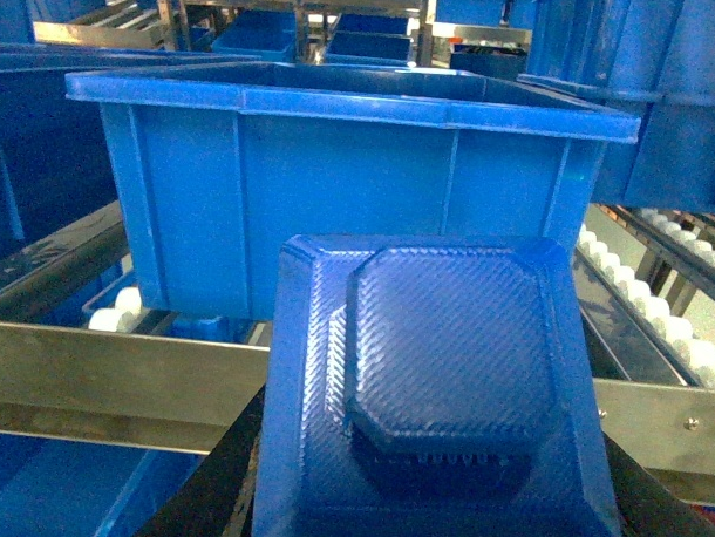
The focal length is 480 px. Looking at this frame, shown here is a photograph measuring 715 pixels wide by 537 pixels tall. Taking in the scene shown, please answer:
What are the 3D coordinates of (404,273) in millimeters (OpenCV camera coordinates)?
(6, 1, 65)

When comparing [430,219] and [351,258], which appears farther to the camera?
[430,219]

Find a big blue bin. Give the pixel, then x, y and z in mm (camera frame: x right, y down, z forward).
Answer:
[333, 185], at (-15, -51, 294)

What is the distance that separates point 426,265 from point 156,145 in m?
0.276

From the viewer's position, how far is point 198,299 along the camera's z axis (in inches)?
13.46

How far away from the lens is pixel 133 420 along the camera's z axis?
315mm

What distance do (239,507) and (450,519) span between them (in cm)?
2.8

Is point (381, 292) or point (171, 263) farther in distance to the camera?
point (171, 263)

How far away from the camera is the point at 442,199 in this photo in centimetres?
29.4

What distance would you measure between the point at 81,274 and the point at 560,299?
43.1cm

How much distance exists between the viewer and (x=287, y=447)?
0.200ft

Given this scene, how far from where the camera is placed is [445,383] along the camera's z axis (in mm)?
60

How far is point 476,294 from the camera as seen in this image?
64 mm

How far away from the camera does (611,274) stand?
0.532m

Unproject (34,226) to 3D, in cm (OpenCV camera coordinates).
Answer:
(-31.4, -4.1, 46.7)

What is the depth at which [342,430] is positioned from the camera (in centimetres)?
6.0

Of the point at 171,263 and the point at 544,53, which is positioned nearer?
the point at 171,263

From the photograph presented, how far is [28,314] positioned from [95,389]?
0.108 m
